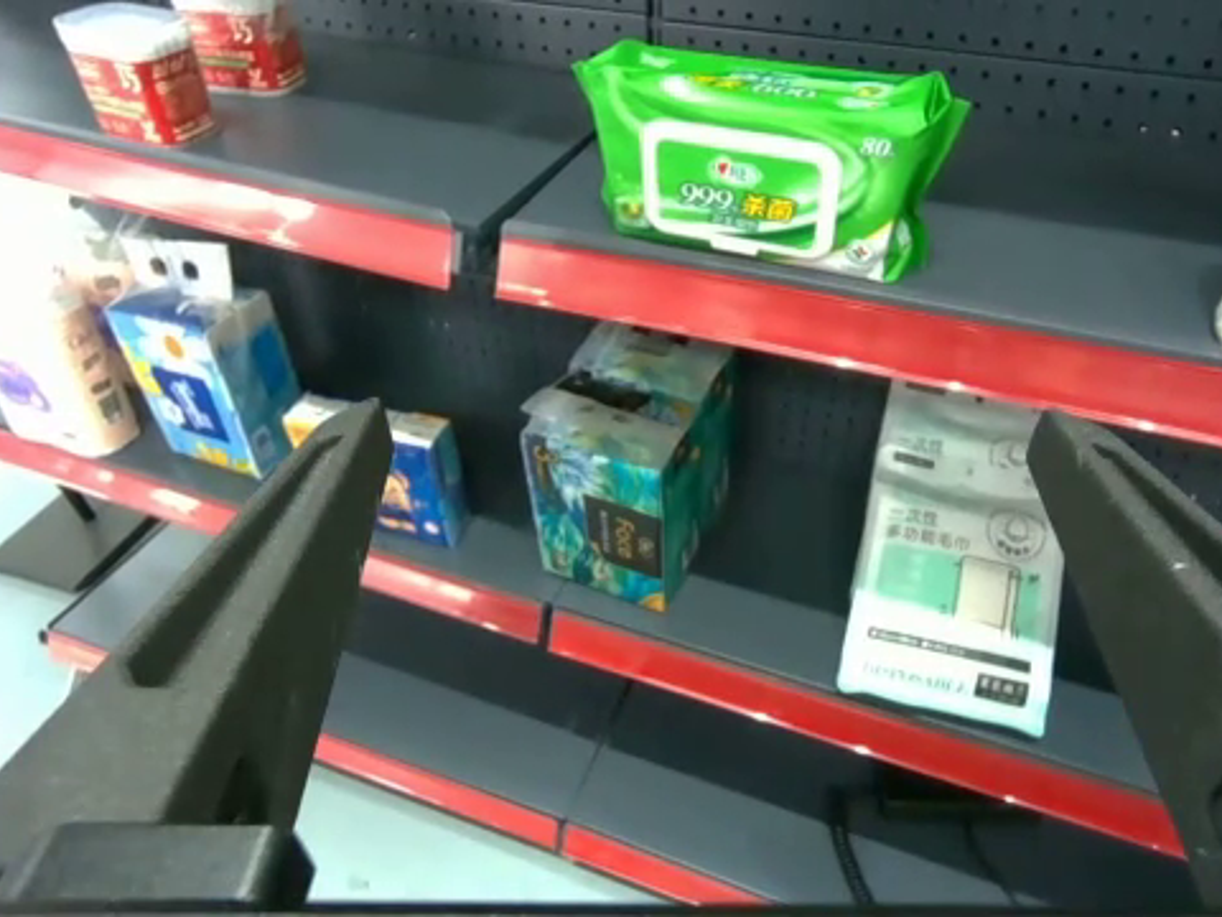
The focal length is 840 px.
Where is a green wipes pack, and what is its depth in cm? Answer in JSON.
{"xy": [770, 161], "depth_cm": 45.2}
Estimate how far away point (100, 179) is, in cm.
61.2
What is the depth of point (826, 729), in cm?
72.9
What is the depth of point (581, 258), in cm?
52.1
